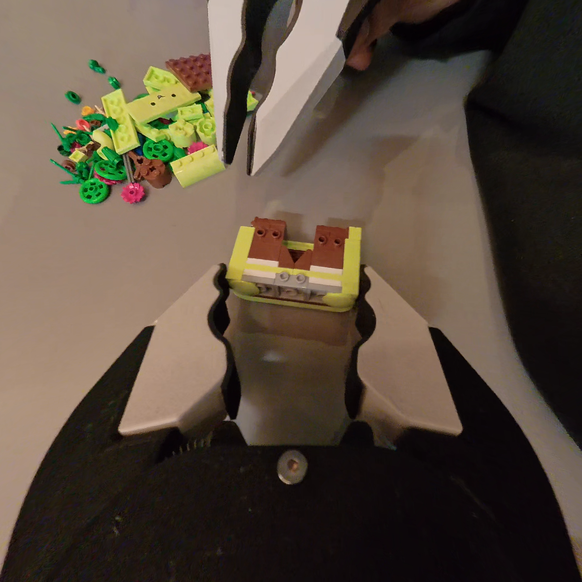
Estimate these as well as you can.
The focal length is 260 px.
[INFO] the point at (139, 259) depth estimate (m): 0.167
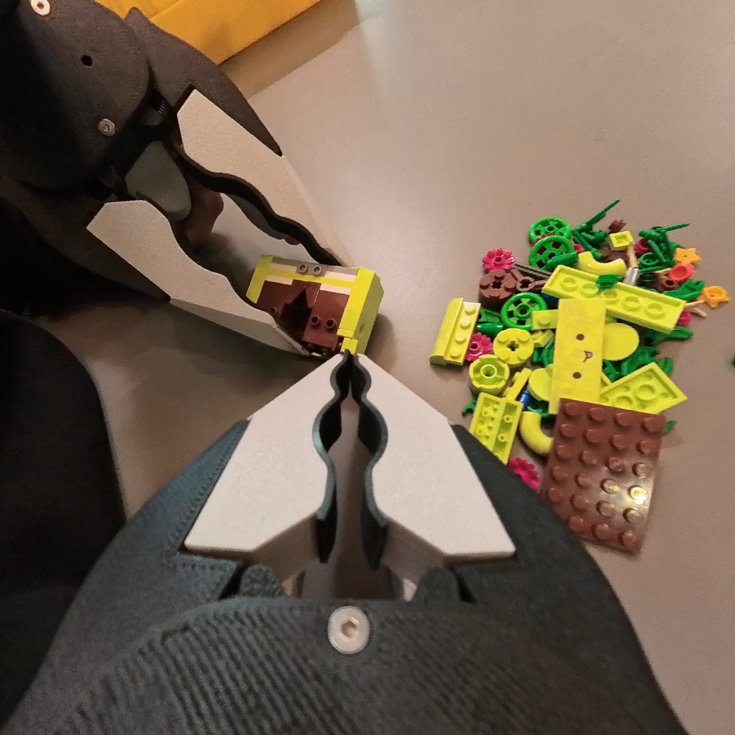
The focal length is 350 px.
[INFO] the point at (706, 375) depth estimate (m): 0.144
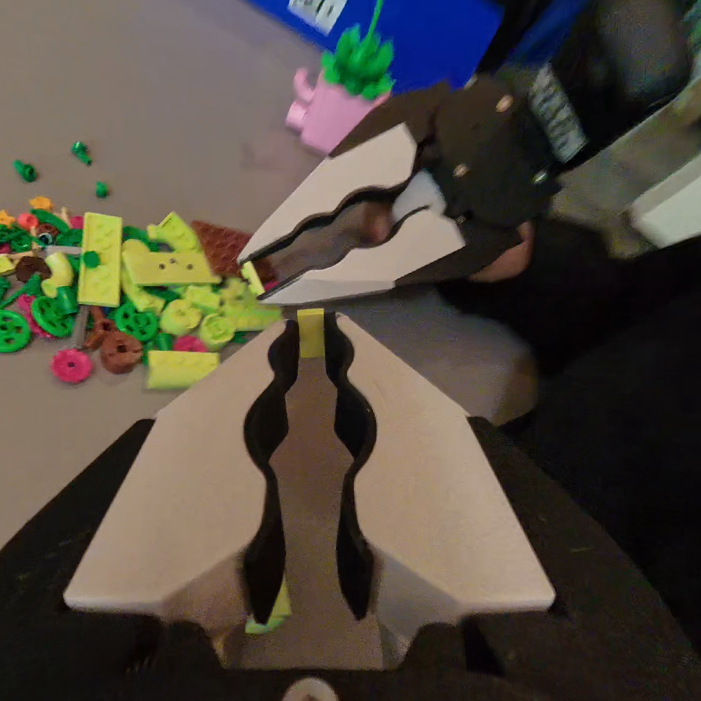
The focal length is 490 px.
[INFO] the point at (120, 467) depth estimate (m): 0.081
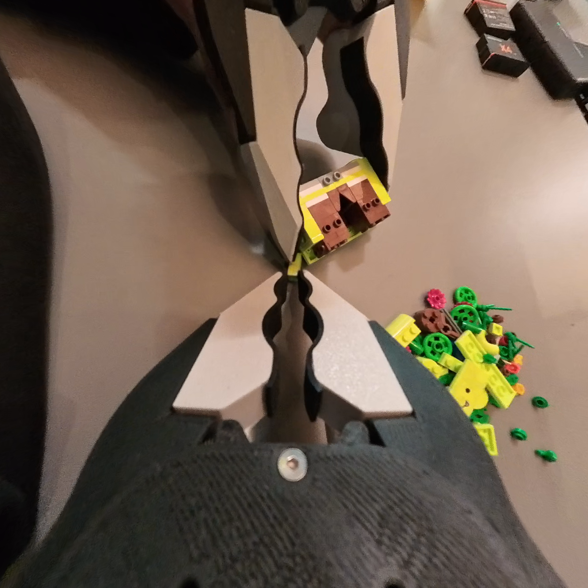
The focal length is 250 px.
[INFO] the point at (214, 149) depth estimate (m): 0.169
